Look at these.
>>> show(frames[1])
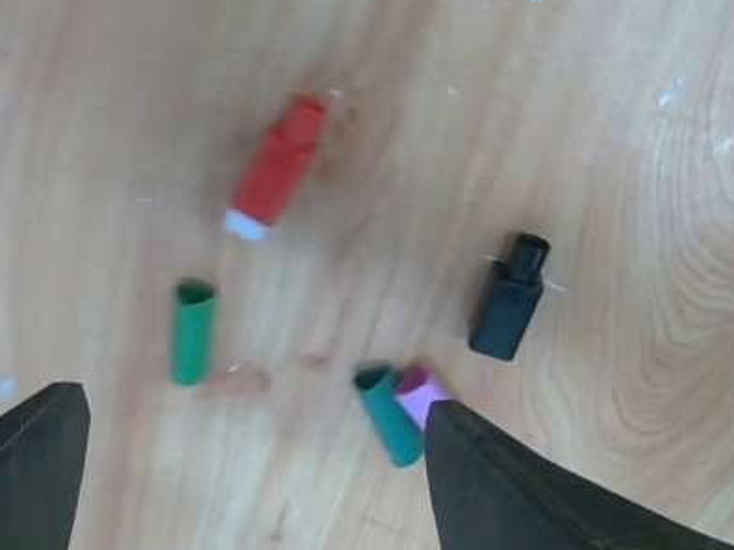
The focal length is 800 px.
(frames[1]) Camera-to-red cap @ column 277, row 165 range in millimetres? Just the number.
203
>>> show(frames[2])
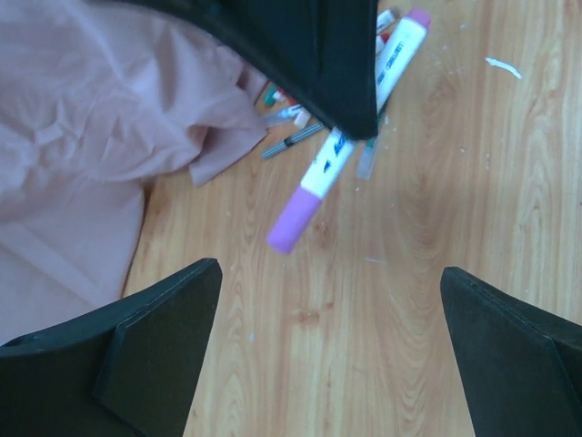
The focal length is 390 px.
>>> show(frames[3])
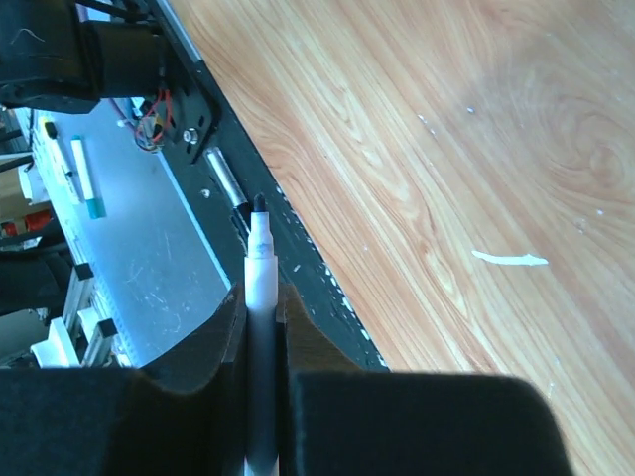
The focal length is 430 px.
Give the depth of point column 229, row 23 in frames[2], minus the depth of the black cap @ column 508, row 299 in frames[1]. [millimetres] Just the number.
-81
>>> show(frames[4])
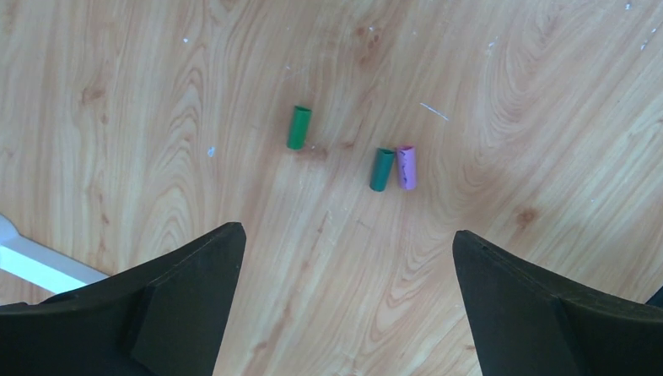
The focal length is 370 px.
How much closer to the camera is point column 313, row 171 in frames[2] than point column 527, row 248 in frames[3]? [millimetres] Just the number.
31
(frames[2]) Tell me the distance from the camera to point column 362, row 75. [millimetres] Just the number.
153
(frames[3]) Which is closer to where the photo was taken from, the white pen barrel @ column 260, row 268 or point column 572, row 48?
white pen barrel @ column 260, row 268
